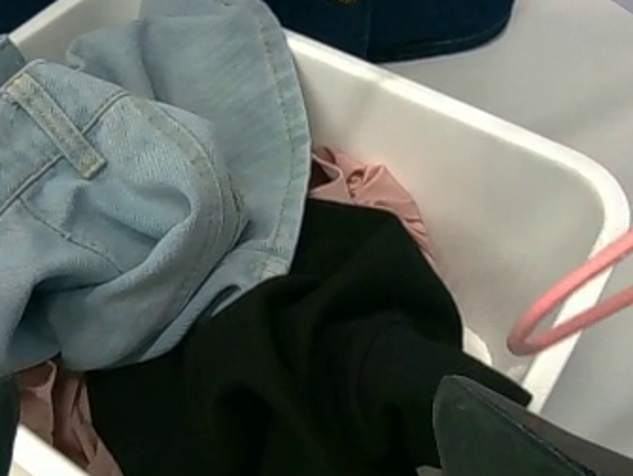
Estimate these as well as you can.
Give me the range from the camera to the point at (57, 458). That's 10.4 in.
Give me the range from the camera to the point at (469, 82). That's 26.8 in.
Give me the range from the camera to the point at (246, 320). That's 11.6 in.
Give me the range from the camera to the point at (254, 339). That's 11.2 in.
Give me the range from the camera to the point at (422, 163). That's 16.9 in.
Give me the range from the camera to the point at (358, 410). That's 11.0 in.
